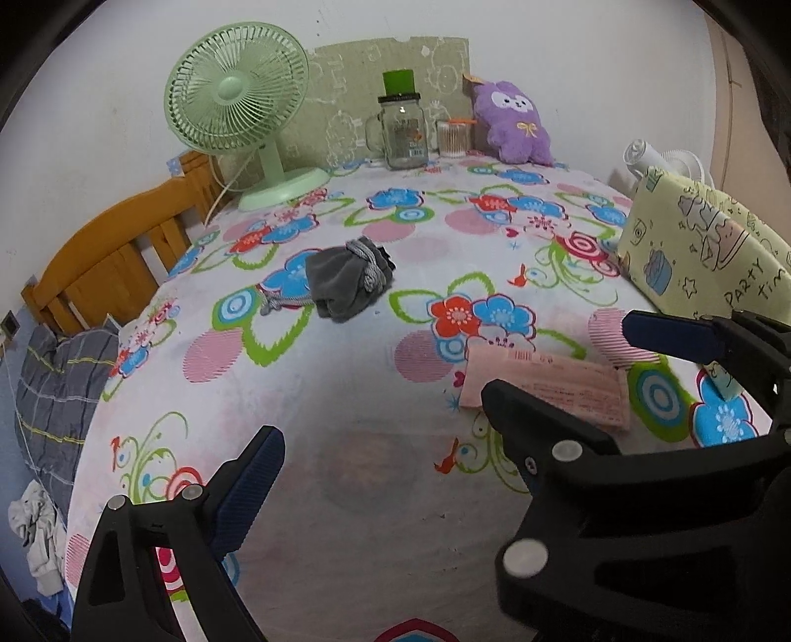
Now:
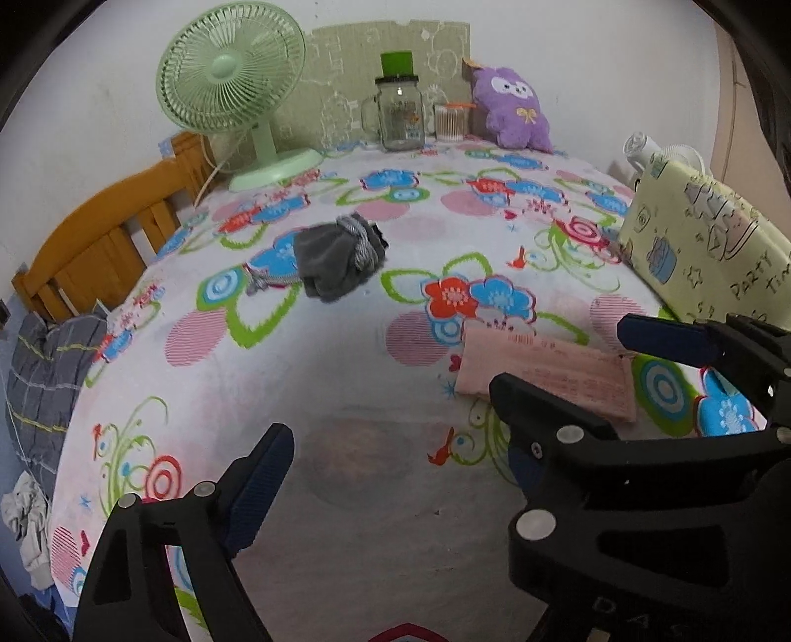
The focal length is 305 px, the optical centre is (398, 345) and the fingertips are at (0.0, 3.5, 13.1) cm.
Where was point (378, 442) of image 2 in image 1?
[388, 453]
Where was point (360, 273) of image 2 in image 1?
[370, 294]
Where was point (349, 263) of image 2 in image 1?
[359, 286]
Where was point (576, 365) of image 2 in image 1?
[573, 378]
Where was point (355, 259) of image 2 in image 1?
[364, 281]
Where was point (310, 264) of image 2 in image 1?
[322, 288]
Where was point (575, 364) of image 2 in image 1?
[572, 377]
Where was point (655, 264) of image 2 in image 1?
[651, 276]
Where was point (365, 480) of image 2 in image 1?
[376, 488]
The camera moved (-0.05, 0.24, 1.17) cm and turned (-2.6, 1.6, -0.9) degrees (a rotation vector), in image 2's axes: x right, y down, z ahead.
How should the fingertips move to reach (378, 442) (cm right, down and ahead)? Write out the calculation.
In image 1: (388, 453)
Lens distortion: small
Without the rotation = (388, 453) rotated by (2.6, -1.6, 0.9) degrees = (378, 438)
Parallax in y = 438 − 442 = -4 px, too small to triangulate
Estimated depth ≈ 12.5 cm
Right of the camera ≈ -0.9 cm
Down from the camera ≈ 4.2 cm
Offset = (right, down, depth) − fingertips = (-0.9, 4.2, 12.5) − (0.0, 3.5, 13.1) = (-0.9, 0.7, -0.6) cm
Between the fingers? yes
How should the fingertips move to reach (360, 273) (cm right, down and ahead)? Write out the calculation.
In image 1: (370, 294)
Lens distortion: small
Without the rotation = (370, 294) rotated by (2.6, -1.6, 0.9) degrees = (362, 279)
Parallax in y = 279 − 273 = 6 px, too small to triangulate
Estimated depth ≈ 19.3 cm
Right of the camera ≈ -2.5 cm
Down from the camera ≈ -4.7 cm
Offset = (right, down, depth) − fingertips = (-2.5, -4.7, 19.3) − (0.0, 3.5, 13.1) = (-2.5, -8.2, 6.2) cm
Between the fingers? no
